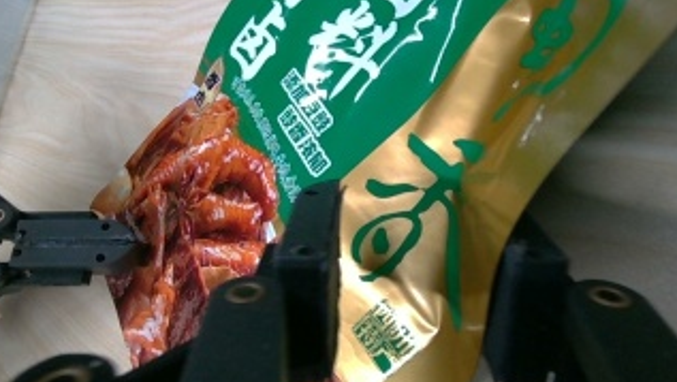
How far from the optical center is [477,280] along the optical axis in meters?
0.077

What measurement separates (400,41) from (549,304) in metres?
0.075

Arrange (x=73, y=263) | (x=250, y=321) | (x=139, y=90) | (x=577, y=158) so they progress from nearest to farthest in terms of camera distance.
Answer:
(x=250, y=321), (x=577, y=158), (x=73, y=263), (x=139, y=90)

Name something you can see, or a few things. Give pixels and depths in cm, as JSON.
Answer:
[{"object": "pouch", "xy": [436, 141], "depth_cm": 10.5}]

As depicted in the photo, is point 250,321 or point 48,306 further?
point 48,306

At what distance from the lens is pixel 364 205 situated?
9.9 centimetres

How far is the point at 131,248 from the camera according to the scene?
0.567 feet

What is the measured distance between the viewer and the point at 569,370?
0.208 feet

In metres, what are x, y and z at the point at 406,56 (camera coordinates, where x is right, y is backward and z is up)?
(0.017, -0.114, 0.033)

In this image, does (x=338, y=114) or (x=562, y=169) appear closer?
(x=562, y=169)

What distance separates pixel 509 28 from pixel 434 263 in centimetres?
5.2

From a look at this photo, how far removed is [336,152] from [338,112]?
0.45 inches

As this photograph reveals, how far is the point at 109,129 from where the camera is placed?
0.780 feet

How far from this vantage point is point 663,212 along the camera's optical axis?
0.291ft

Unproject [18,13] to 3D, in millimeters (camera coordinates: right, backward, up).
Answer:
(-236, -346, 131)

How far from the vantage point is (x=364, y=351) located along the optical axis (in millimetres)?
106

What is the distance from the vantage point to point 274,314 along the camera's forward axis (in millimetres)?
66

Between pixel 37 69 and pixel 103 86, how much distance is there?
0.369ft
